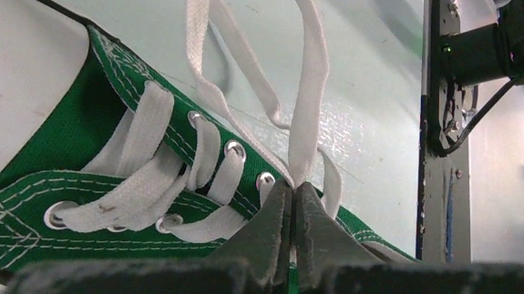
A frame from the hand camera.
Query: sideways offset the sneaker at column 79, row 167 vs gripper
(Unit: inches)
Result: 2.5 left
